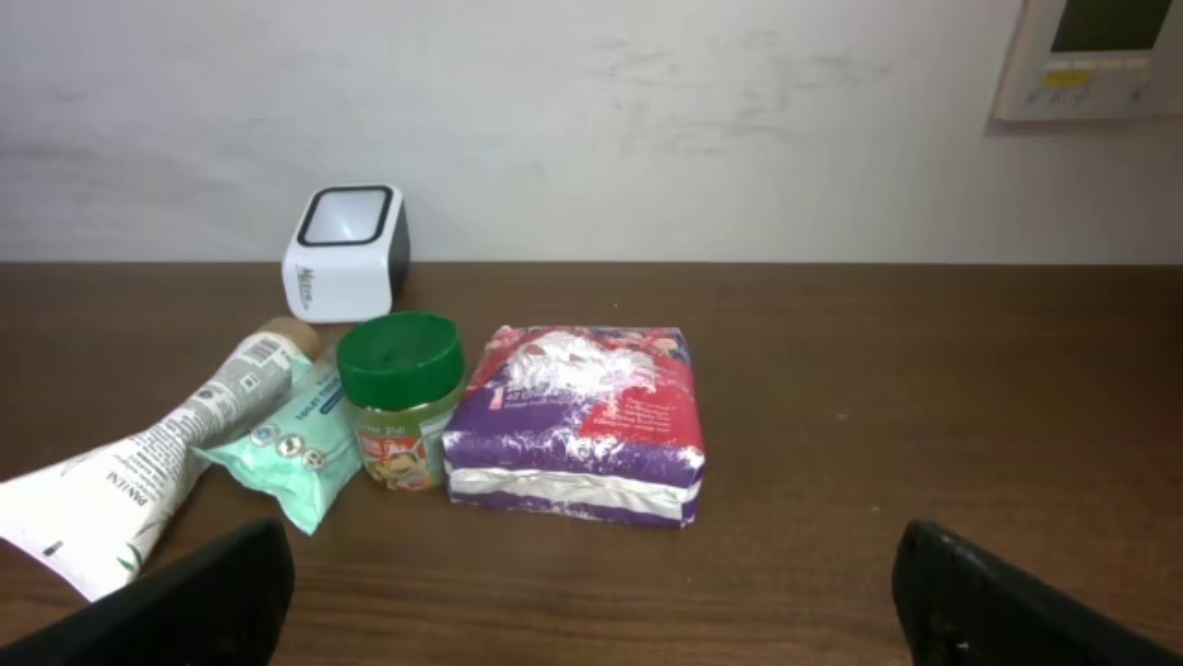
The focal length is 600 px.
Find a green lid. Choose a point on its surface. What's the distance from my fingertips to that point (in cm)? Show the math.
Where the fingertips would meet: at (584, 551), depth ~ 9.5 cm
Green lid: at (400, 359), depth ~ 30.9 cm
Forward = object depth - fingertip depth = 30.9 - 9.5 = 21.4 cm
Right of the fingertips ~ -9.5 cm
Down from the fingertips ~ -2.0 cm
Total distance = sqrt(forward**2 + right**2 + down**2) = sqrt(21.4**2 + (-9.5)**2 + (-2.0)**2) = 23.5 cm
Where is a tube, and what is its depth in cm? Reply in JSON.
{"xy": [87, 507], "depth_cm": 27.8}
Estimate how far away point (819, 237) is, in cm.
61.1
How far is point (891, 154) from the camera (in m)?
0.566
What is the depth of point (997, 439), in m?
0.374
